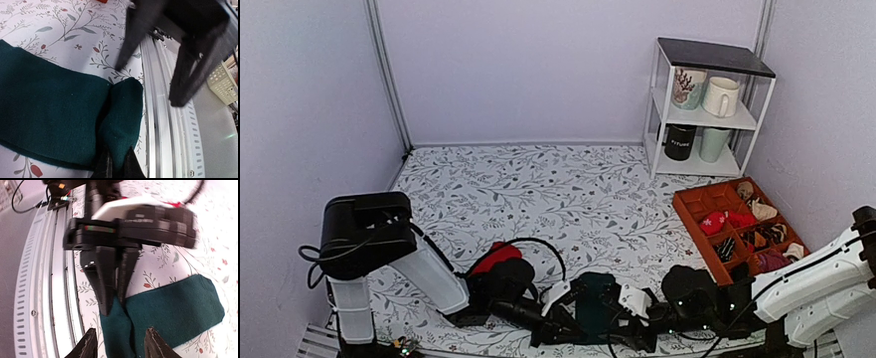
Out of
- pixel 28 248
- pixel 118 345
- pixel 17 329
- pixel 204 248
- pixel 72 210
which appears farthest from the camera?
pixel 72 210

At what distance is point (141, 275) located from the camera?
189 mm

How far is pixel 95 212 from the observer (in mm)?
135

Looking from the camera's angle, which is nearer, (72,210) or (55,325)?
(55,325)

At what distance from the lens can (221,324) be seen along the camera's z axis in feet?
0.444

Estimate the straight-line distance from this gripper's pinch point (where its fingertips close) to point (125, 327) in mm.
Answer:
38

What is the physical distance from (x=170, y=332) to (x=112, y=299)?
0.274ft

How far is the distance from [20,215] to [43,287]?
36.0cm

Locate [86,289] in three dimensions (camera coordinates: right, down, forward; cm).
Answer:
(-4.9, 3.1, 18.2)

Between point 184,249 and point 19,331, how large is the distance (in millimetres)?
320

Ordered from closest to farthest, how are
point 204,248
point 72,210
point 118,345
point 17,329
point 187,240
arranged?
point 187,240, point 118,345, point 17,329, point 204,248, point 72,210

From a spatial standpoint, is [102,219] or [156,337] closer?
[156,337]

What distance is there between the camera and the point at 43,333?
0.470 feet

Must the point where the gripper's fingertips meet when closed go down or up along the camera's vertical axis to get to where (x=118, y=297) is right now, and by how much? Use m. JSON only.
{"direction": "up", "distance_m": 0.020}

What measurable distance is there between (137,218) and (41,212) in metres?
0.386

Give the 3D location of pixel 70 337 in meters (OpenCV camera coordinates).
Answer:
(-0.065, 0.092, 0.144)

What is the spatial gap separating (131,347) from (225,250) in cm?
26.7

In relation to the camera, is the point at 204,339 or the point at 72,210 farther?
the point at 72,210

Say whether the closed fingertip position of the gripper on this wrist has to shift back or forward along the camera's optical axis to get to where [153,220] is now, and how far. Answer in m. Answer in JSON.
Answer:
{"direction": "back", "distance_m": 0.030}

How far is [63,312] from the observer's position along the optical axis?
6.41 inches

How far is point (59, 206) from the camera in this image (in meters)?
0.315

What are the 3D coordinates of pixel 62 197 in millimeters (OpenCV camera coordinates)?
(-185, -230, 336)

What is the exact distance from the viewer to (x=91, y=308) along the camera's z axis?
0.542 feet

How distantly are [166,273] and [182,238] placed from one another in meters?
0.137

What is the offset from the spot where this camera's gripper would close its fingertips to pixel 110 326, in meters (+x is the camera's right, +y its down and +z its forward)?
(-0.012, 0.011, 0.034)

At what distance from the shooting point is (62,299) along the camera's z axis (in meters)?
0.174

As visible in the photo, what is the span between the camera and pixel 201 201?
1.054 ft
